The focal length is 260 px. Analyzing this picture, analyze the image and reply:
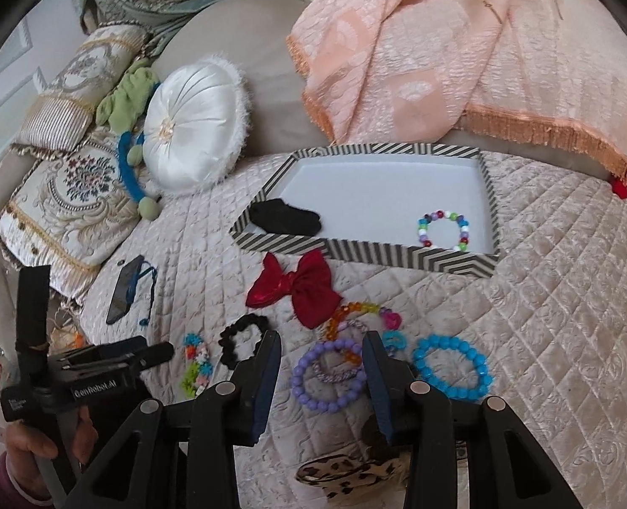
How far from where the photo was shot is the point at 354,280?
275mm

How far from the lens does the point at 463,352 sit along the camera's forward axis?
18.0cm

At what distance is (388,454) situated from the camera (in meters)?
0.13

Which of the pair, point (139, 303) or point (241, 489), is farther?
point (139, 303)

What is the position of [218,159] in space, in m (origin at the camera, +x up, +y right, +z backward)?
(0.217, -0.214, -0.537)

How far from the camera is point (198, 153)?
52.5 cm

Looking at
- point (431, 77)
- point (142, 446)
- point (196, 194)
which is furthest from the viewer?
point (196, 194)

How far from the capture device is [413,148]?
0.38 m

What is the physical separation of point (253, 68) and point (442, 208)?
0.54m

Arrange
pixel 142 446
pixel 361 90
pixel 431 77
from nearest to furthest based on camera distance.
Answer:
pixel 142 446
pixel 431 77
pixel 361 90

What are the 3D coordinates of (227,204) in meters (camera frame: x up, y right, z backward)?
(0.100, -0.171, -0.496)

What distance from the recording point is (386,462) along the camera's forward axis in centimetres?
12.6

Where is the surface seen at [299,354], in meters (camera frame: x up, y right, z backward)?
(-0.093, -0.013, -0.231)

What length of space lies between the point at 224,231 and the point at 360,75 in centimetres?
37.4

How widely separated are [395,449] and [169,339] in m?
0.29

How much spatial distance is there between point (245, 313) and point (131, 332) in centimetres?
22.6

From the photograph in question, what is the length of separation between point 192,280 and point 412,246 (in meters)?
0.31

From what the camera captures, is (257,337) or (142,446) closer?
(142,446)

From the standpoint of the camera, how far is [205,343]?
0.27 metres

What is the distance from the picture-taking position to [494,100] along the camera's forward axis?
0.29 meters

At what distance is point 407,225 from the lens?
0.993ft

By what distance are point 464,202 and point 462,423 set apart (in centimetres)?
31.2
